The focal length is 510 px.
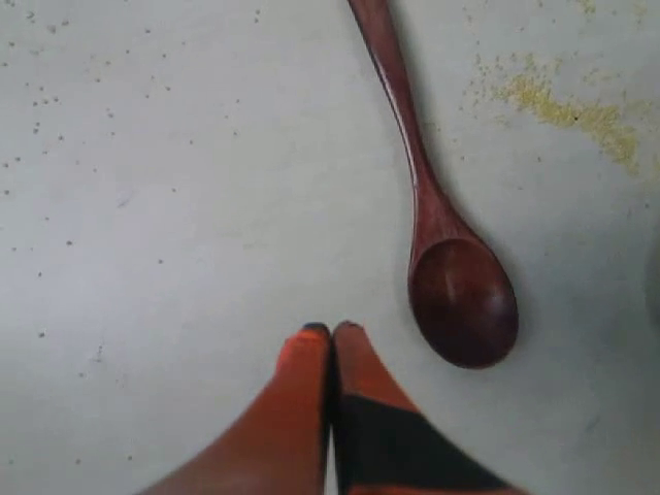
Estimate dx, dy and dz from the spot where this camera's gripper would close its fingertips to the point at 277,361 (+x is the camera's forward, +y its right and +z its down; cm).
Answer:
(9.1, -2.3, 2.5)

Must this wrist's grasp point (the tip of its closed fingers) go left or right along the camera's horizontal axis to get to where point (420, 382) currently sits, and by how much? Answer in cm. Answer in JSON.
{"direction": "right", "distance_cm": 3.6}

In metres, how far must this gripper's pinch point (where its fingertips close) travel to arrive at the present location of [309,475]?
0.06

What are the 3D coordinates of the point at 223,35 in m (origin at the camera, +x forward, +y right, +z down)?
(0.212, -0.044, -0.078)

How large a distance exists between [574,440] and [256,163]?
0.565 ft

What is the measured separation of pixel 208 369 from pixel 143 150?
0.10 metres

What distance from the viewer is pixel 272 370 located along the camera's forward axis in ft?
0.69

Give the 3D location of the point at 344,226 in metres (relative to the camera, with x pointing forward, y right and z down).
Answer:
(0.210, 0.007, 0.001)

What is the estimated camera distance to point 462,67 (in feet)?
0.69

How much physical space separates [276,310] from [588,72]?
0.16m

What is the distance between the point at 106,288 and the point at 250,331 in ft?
0.20

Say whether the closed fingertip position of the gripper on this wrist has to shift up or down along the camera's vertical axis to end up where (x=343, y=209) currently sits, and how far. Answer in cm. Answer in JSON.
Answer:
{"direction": "up", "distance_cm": 3.8}

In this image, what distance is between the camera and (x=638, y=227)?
0.21 m

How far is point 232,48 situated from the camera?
0.21 meters

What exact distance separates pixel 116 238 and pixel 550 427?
0.19 metres

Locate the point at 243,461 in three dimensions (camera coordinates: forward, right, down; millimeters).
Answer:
(65, -11, 30)

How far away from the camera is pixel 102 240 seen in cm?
21.2

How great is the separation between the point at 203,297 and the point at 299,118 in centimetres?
8.5

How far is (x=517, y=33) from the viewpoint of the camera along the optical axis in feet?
0.69

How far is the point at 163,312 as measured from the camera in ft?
0.70

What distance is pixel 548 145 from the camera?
209mm

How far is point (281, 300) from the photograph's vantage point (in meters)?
0.21
